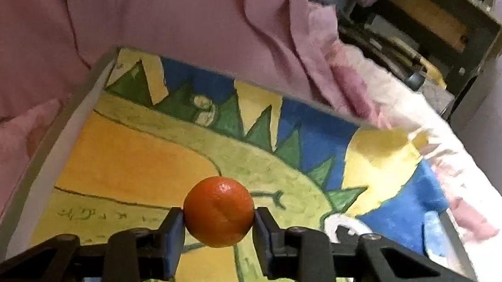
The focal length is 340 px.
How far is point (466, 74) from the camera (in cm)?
61.0
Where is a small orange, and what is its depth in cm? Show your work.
Location: (217, 207)
Endpoints: (218, 176), (218, 247)
Span in pixels = 247 − 176 = 71 px
True span ≈ 3.1 cm
Distance from the camera = focal length × true span / span in pixels = 340 × 3.1 / 71 = 14.8 cm
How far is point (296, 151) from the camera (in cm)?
32.6
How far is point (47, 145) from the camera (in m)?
0.20
